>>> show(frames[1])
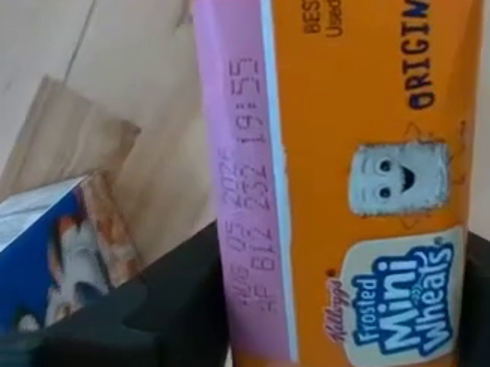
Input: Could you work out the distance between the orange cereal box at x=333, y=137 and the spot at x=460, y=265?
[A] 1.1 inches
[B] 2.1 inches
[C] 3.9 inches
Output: A
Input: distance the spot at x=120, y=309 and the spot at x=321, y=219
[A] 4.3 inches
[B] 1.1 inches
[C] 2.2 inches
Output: B
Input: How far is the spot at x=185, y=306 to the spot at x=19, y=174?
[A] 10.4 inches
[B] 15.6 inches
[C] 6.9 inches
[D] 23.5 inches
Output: C
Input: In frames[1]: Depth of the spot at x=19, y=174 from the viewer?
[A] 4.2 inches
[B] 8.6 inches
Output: B
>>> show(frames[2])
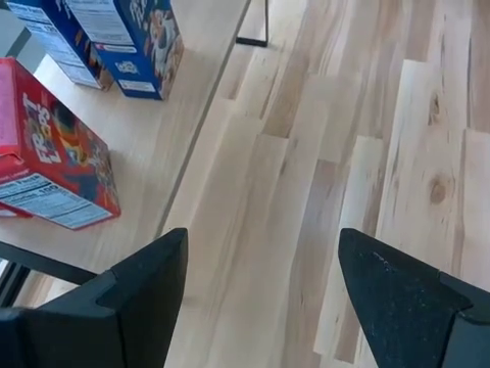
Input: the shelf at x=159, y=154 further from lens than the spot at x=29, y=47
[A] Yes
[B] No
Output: B
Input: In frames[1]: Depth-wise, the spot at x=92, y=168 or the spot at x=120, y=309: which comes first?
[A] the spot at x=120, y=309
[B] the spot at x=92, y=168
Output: A
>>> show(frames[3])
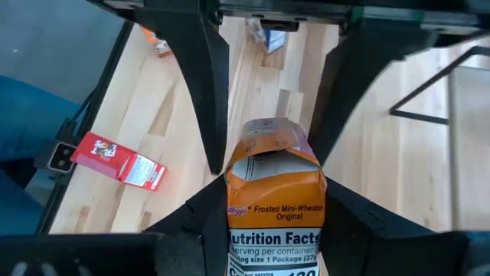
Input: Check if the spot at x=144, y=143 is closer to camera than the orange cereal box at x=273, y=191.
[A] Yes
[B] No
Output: B
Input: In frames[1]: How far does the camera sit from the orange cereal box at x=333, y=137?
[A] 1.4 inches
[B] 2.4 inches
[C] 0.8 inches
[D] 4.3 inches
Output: B
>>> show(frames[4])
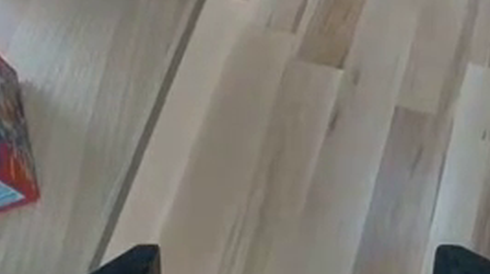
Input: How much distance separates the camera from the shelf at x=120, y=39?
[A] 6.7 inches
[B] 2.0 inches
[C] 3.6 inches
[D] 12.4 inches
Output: D
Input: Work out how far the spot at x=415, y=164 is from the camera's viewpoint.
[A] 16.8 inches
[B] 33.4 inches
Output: A
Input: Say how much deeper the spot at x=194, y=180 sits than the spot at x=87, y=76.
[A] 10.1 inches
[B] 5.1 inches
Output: B
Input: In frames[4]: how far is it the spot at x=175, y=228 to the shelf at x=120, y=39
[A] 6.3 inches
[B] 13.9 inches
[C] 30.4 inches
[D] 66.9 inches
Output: A
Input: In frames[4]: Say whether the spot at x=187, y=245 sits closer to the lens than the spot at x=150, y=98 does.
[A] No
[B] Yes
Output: A
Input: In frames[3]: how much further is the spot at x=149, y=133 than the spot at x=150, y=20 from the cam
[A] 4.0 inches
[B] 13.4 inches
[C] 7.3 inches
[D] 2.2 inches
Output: B
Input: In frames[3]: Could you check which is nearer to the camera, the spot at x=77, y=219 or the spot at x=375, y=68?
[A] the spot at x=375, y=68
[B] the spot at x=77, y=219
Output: A
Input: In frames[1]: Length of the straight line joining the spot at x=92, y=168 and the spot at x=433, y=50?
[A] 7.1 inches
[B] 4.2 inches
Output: A
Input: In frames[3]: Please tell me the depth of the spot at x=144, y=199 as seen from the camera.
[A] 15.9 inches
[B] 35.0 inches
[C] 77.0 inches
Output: A
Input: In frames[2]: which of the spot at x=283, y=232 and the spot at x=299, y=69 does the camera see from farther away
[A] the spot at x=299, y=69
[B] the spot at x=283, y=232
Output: A
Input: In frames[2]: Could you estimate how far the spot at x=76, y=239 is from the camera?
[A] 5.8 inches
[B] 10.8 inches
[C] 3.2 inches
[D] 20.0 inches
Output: B
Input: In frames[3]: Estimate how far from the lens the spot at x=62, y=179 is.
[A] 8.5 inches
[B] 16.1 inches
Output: B
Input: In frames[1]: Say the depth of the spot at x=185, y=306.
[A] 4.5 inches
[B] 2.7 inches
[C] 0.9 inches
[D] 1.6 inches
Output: B
